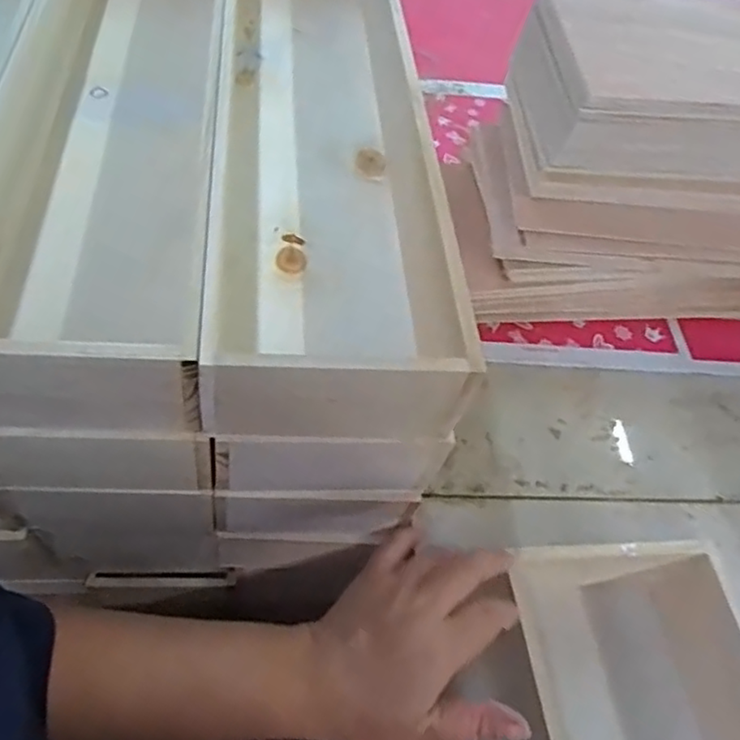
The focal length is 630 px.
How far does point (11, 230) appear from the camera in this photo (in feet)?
1.243

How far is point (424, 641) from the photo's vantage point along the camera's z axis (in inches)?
13.51

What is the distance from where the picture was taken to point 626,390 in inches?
22.99

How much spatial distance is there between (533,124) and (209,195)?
0.892 ft

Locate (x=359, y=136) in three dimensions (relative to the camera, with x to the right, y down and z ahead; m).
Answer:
(-0.010, -0.193, 0.510)

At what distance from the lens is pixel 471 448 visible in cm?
53.0

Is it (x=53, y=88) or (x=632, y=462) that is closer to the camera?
(x=53, y=88)

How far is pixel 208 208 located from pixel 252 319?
0.083 m

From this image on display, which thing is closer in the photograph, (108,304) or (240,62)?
(108,304)

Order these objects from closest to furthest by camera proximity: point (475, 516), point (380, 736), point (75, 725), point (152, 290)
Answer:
point (75, 725), point (380, 736), point (152, 290), point (475, 516)

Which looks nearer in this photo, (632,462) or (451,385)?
(451,385)

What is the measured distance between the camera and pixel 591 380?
1.913ft

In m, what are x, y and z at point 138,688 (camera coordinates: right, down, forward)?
(-0.113, 0.153, 0.310)

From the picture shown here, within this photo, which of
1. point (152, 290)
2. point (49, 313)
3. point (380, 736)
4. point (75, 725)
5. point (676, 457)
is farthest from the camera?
point (676, 457)

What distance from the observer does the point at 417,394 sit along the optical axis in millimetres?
333

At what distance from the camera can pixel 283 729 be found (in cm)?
32.8

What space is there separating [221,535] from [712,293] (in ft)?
1.476

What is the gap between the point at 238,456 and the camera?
37.8 centimetres

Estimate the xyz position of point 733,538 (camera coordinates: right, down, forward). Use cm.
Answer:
(27.3, 12.6, 53.1)

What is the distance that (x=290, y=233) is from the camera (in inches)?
17.40

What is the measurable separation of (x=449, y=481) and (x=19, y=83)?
1.393ft

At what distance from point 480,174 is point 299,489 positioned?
30.4 centimetres

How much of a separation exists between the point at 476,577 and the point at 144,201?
337mm
